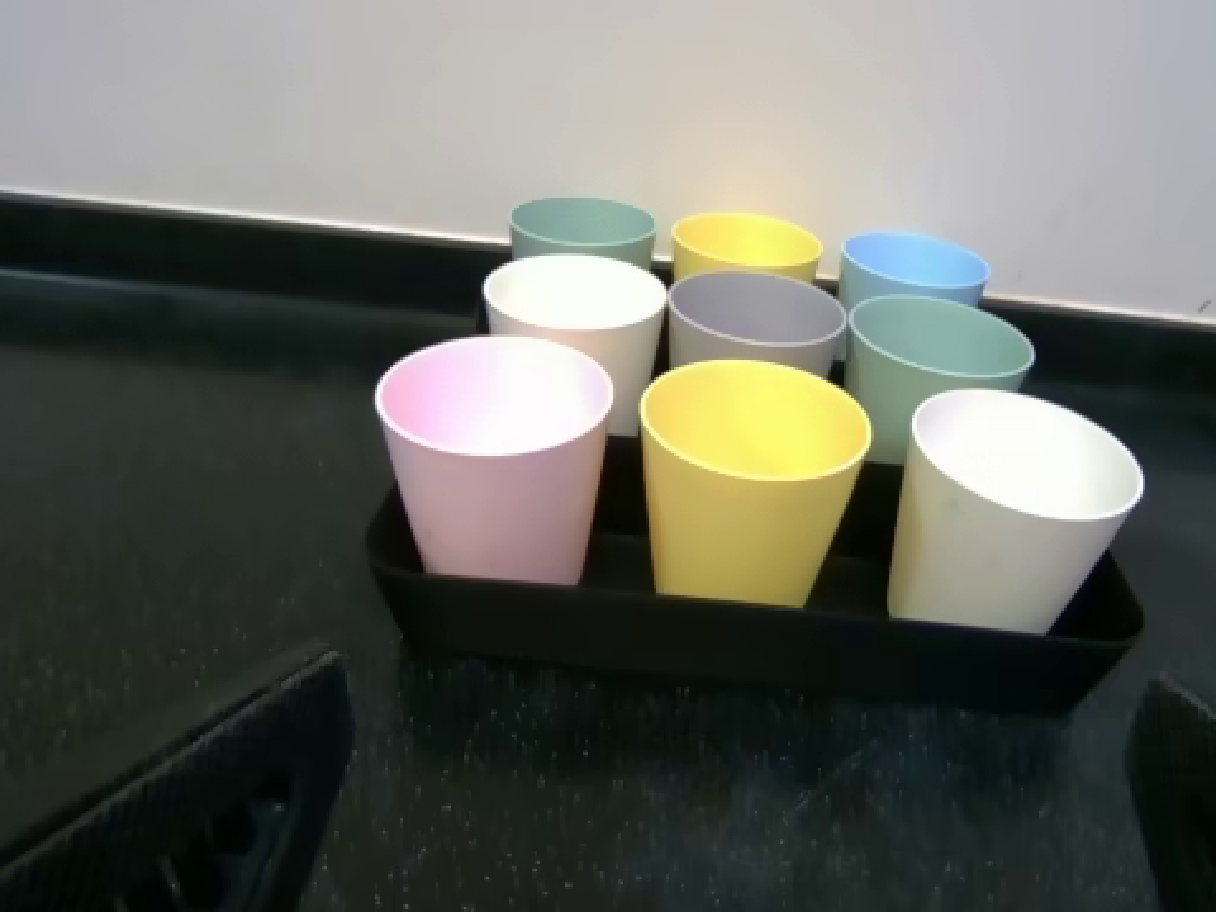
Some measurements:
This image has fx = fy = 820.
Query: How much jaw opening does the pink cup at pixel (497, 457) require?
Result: 0.065 metres
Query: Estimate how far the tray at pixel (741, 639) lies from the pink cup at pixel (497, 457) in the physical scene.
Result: 0.098 metres
